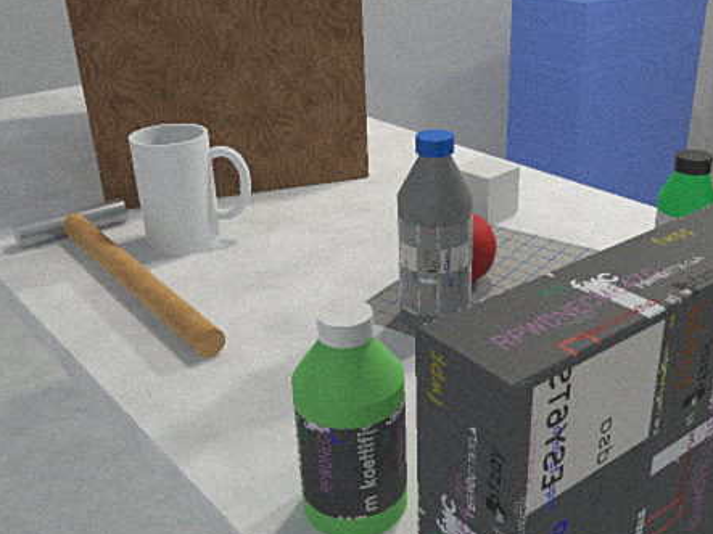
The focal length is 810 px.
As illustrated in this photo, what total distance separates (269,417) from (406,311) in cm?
15.5

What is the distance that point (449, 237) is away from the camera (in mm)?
621

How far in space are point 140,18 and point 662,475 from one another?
2.325ft

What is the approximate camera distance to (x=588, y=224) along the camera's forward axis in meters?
0.844

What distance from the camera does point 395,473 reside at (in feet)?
1.485

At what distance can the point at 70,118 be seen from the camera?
51.17 inches

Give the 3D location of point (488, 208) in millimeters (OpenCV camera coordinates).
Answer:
(139, -62, 843)

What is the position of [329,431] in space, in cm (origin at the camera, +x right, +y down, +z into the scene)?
(-1.4, 8.7, 42.8)

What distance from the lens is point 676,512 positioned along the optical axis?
38.1cm

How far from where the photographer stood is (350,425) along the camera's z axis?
42.4cm

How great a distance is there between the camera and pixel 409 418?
55.7cm

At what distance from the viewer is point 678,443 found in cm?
35.7

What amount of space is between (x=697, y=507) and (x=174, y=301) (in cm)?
43.5
